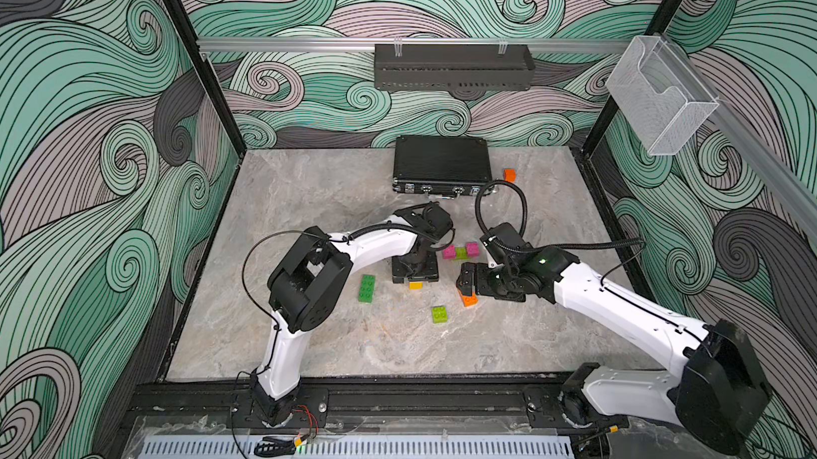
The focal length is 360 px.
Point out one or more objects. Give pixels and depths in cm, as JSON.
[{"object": "white slotted cable duct", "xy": [445, 447], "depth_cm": 71.1}, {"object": "lime green small lego brick", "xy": [439, 314], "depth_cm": 86.3}, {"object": "dark green long lego brick", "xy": [368, 285], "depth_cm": 91.0}]
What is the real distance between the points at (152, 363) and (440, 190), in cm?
82.9
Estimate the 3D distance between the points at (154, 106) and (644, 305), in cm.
101.8
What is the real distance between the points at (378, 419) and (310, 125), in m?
0.878
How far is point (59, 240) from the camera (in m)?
0.606
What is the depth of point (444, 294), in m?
0.912
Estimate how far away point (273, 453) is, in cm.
71.9
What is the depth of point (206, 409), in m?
0.761
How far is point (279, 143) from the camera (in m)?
1.268
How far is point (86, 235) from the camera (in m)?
0.662
